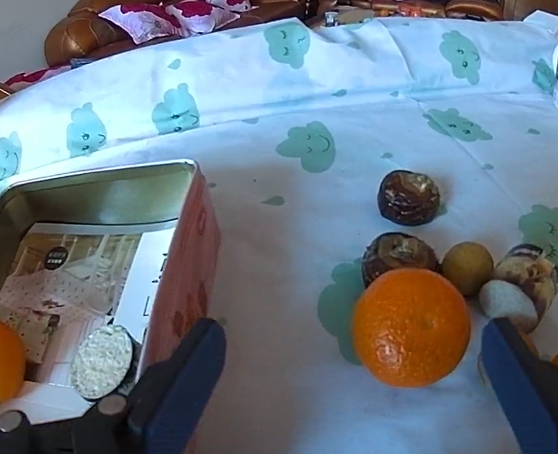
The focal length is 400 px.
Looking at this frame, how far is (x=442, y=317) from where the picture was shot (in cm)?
12.9

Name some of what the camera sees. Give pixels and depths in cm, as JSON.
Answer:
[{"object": "cut fruit", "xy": [101, 363], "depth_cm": 13.4}, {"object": "yellow-brown fruit", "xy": [468, 268], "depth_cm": 16.3}, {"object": "pink tin box", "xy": [184, 268], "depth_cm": 16.3}]

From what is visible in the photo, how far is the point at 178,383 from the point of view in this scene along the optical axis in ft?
0.277

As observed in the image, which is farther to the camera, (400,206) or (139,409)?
(400,206)

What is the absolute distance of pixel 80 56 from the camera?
1.894 metres

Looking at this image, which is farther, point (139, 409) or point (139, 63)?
point (139, 63)

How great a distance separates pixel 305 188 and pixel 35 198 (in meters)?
0.187

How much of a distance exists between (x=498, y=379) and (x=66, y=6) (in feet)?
9.207

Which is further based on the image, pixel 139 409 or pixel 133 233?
pixel 133 233

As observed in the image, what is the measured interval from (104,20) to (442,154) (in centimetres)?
231.4

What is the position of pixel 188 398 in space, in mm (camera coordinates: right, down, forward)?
(-23, 41, 88)

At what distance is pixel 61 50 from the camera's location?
189.4 centimetres

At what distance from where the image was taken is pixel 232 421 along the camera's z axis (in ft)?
0.476

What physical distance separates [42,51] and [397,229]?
258.5 centimetres

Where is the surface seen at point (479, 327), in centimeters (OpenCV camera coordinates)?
(9.0, 4.7, 16.0)

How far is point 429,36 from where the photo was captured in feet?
1.151

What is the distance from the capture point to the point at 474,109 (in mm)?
322

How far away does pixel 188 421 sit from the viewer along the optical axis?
0.281ft
